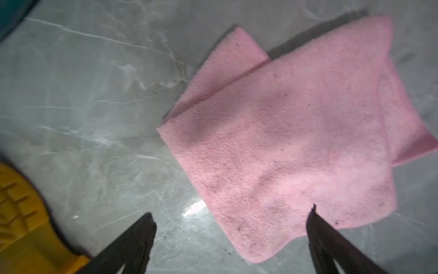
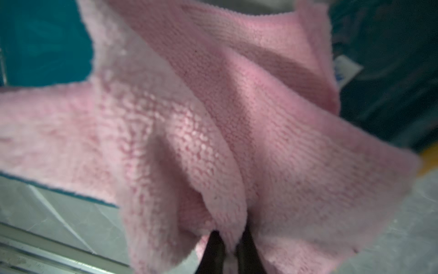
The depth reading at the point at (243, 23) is 8.1 cm.
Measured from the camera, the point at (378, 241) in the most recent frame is 16.5 cm away.
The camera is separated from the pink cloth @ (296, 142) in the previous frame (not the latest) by 12.3 cm.
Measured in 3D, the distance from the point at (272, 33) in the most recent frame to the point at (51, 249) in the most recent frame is 30.3 cm.
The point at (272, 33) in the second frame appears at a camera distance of 8.0 cm.
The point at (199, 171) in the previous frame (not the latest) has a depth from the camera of 12.5 cm.
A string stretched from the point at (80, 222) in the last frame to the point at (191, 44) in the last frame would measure 21.6 cm.
